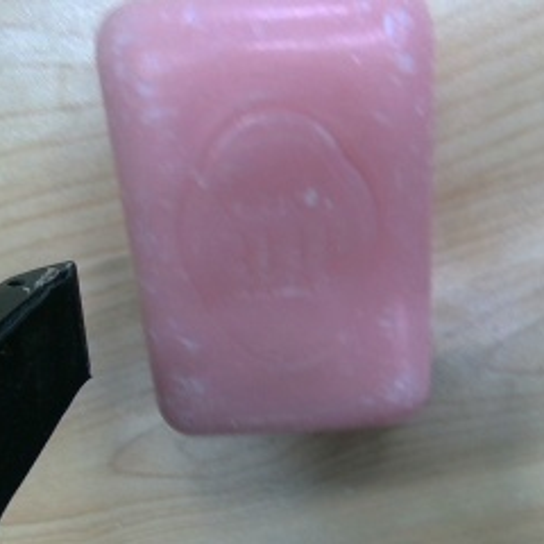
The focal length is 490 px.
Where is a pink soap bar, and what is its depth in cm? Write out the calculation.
Pixel: (268, 94)
Endpoints: (125, 216), (429, 216)
Span in pixels = 429 - 125 = 304 px
Actual span ≈ 5.1 cm
Distance = focal length · actual span / span in pixels = 490 · 5.1 / 304 = 8.2 cm
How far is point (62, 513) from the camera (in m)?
0.14
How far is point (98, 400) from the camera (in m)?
0.12
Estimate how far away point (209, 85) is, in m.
0.07
